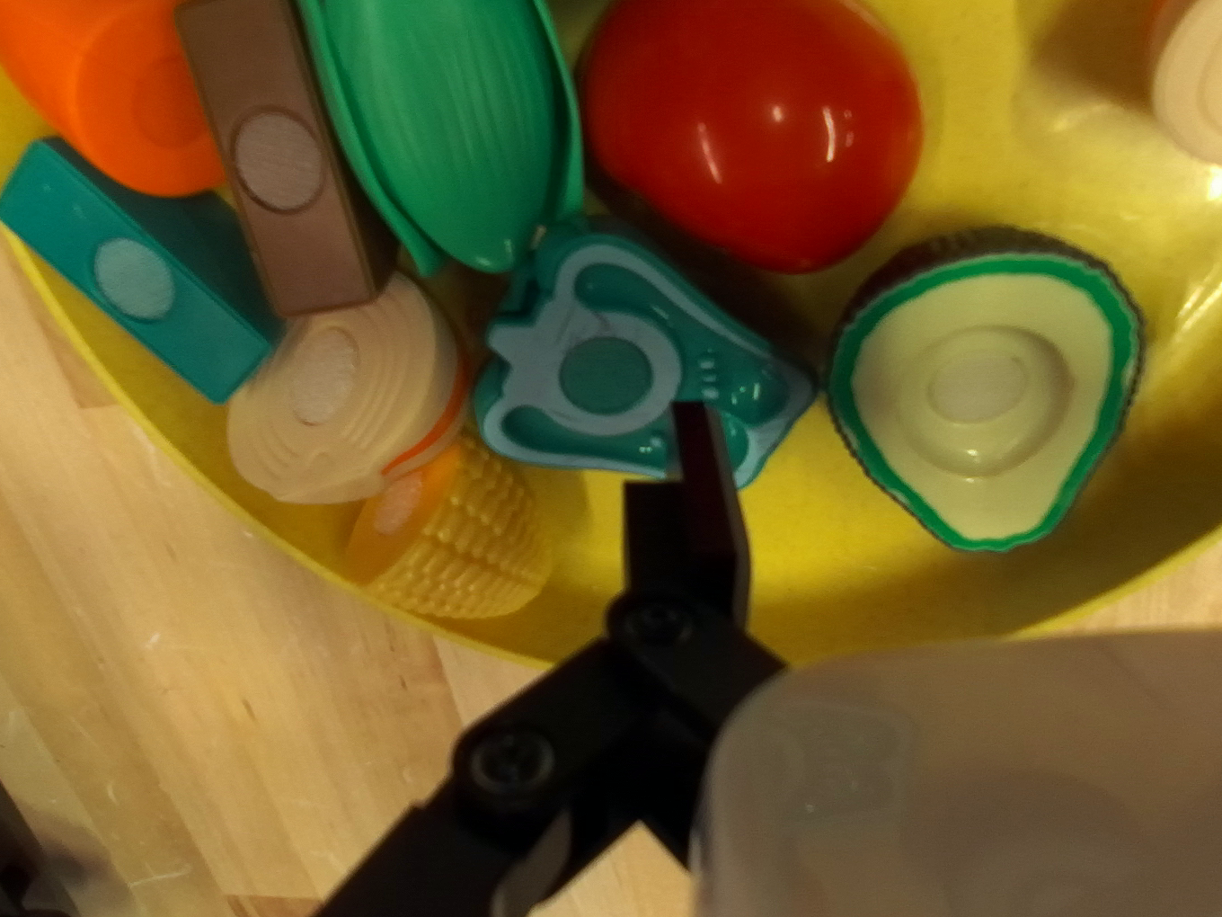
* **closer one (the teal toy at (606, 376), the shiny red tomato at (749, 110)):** The shiny red tomato
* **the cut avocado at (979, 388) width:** 5cm
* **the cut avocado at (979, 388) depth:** 16cm
